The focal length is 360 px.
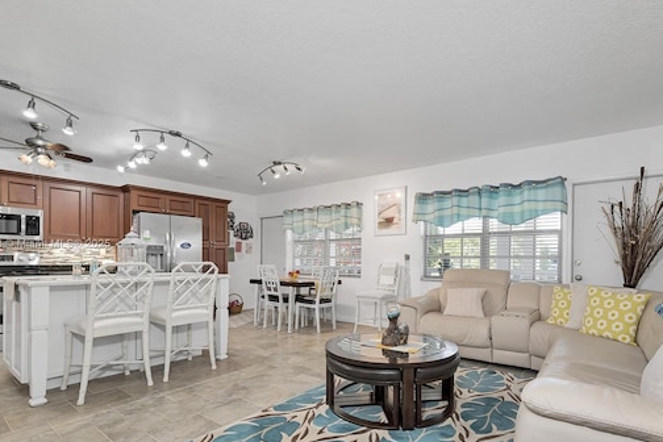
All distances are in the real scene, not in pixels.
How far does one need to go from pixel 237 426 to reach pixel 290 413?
1.16 ft

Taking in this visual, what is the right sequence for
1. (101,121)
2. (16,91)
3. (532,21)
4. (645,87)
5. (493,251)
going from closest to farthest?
(532,21)
(645,87)
(16,91)
(101,121)
(493,251)

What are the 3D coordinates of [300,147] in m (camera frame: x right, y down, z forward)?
(-0.36, -0.90, 4.62)

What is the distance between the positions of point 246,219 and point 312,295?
3.01 metres

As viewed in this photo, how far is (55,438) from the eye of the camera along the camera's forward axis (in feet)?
7.38

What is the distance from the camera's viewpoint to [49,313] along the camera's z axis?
3.09 meters

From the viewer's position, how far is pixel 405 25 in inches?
86.1

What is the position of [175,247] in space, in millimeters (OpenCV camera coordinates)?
(-2539, 467, 6180)

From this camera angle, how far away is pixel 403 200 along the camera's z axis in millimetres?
5577

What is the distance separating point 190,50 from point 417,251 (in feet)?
12.8

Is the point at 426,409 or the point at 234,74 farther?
the point at 234,74

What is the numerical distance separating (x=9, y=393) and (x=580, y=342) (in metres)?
4.51

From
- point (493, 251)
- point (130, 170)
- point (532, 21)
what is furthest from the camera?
point (130, 170)

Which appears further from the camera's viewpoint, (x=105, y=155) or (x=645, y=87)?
(x=105, y=155)

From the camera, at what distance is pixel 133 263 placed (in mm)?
3090

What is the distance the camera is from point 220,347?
3921mm

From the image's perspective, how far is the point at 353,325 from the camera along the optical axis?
578 centimetres

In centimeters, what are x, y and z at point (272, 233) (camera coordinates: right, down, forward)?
(-122, 29, 787)

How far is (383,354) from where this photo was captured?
2303 millimetres

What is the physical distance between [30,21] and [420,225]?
450 cm

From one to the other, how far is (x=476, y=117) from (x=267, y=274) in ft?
12.3

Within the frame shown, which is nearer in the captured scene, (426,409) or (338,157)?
(426,409)

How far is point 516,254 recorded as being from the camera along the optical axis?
14.6ft
